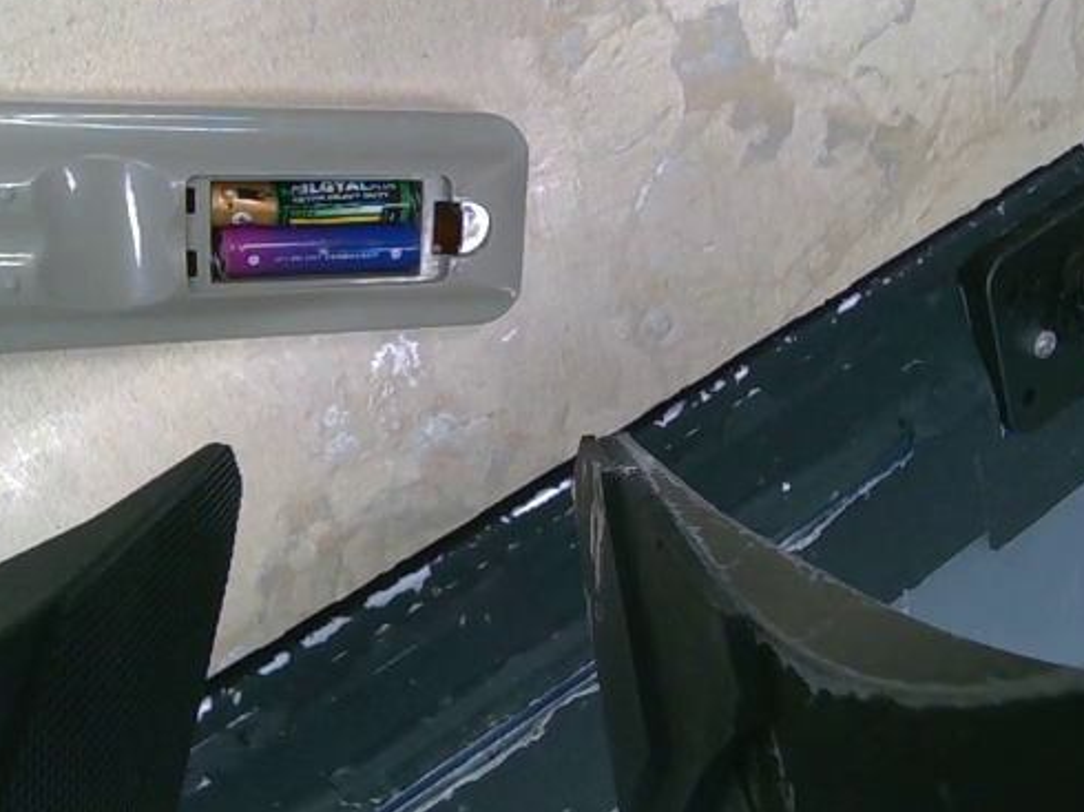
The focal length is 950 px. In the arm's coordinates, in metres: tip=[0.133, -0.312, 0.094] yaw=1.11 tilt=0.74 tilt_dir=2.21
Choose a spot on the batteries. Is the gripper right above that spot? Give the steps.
Batteries: at (321, 233)
Going straight down, the gripper lands at: (294, 334)
Offset right in the picture ≈ 0.000 m
Offset up in the picture ≈ 0.027 m
Picture right, in the arm's axes = (cos(yaw), sin(yaw)) = (cos(1.11), sin(1.11)) = (0.445, 0.896)
Picture up, in the arm's axes = (-sin(yaw), cos(yaw)) = (-0.896, 0.445)
Move = offset right · picture right + offset up · picture up = 0.000 · (0.445, 0.896) + 0.027 · (-0.896, 0.445) = (-0.024, 0.012) m
New position = tip + move = (0.133, -0.312) + (-0.024, 0.012) = (0.109, -0.300) m
Distance to move = √((-0.024)² + 0.012²) = 0.027 m
Lined up (within 0.02 m)? 0.027 ≥ 0.02, so no
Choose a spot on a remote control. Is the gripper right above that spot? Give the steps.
Remote control: at (25, 233)
Going straight down, the gripper lands at: (294, 334)
Offset right in the picture ≈ -0.056 m
Offset up in the picture ≈ 0.029 m
Picture right, in the arm's axes = (cos(yaw), sin(yaw)) = (cos(1.11), sin(1.11)) = (0.445, 0.896)
Picture up, in the arm's axes = (-sin(yaw), cos(yaw)) = (-0.896, 0.445)
Move = offset right · picture right + offset up · picture up = -0.056 · (0.445, 0.896) + 0.029 · (-0.896, 0.445) = (-0.051, -0.037) m
New position = tip + move = (0.133, -0.312) + (-0.051, -0.037) = (0.082, -0.349) m
Distance to move = √((-0.051)² + (-0.037)²) = 0.063 m
Lined up (within 0.02 m)? 0.063 ≥ 0.02, so no
